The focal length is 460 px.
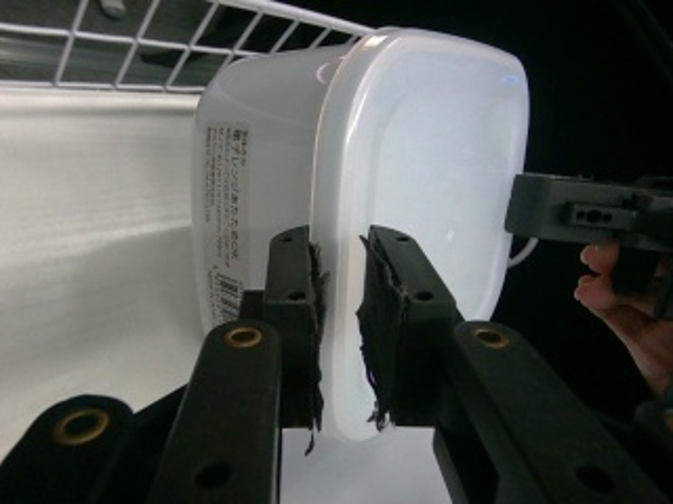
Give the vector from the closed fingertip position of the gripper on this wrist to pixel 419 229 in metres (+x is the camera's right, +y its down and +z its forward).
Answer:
(0.030, -0.016, 0.054)

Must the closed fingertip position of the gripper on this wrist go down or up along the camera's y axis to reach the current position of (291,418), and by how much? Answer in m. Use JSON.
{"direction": "down", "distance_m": 0.023}

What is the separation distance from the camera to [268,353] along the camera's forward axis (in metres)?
0.067

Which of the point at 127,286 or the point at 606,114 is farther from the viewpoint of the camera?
the point at 606,114

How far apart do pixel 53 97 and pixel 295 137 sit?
277mm

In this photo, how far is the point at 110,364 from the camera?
1.011ft

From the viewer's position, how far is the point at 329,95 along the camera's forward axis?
0.116m

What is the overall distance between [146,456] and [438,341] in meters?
0.049

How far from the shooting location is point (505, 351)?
6.9 cm

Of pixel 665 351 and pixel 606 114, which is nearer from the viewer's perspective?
pixel 665 351

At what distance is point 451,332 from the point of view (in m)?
0.074

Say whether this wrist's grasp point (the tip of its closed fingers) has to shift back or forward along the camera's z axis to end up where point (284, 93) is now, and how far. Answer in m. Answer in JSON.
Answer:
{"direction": "forward", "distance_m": 0.039}

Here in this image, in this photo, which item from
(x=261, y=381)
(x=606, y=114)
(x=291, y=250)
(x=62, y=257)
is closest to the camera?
(x=261, y=381)

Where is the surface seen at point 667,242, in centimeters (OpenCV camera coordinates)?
(12.3, -0.3, 18.0)

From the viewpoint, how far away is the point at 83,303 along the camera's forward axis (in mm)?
312

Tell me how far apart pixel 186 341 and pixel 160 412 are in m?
0.313

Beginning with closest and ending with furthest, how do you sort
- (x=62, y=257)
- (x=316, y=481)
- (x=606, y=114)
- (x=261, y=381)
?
(x=261, y=381), (x=62, y=257), (x=316, y=481), (x=606, y=114)

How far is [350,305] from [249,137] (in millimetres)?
81

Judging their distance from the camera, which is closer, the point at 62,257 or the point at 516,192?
the point at 516,192

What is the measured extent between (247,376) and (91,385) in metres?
0.287

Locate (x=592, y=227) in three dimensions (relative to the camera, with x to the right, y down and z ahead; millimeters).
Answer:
(101, -10, 189)

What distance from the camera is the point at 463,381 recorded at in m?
0.066

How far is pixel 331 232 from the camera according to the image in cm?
11.6

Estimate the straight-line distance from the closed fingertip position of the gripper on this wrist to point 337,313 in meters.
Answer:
0.011

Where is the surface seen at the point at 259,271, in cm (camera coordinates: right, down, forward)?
(-3.0, 0.8, 17.6)

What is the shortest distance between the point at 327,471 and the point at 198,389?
0.395 m

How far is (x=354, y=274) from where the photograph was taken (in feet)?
0.397
